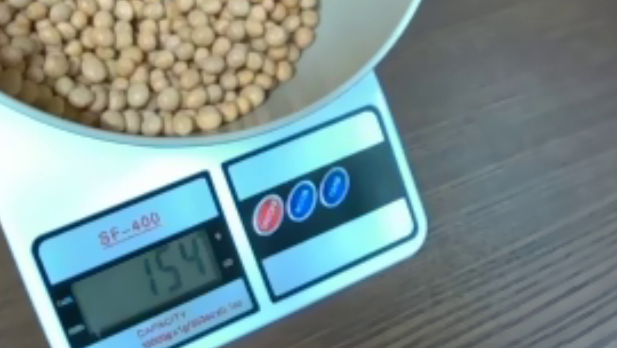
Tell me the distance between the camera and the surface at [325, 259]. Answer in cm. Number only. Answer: 28.5
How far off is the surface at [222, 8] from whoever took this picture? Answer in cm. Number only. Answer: 23.7
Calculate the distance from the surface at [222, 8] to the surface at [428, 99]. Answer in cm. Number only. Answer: 12.3
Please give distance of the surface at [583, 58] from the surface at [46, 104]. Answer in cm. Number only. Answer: 25.7
